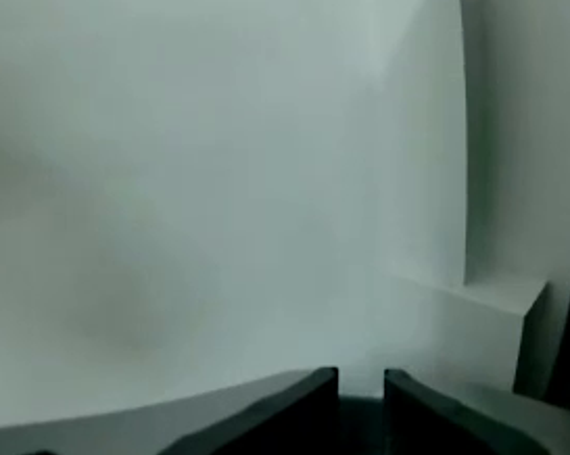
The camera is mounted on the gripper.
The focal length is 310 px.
Between the point at (132, 195) and the point at (374, 88), the more distant from the lens is the point at (374, 88).
The real-world distance between the point at (236, 3) and the point at (132, 195) is approximately 0.237 meters.
The point at (197, 122) is at a depth of 0.334 meters.
From the viewpoint of this photo, the point at (103, 391) is 0.329 meters away.
By my estimate, the point at (165, 216) is 0.338 meters from the camera.
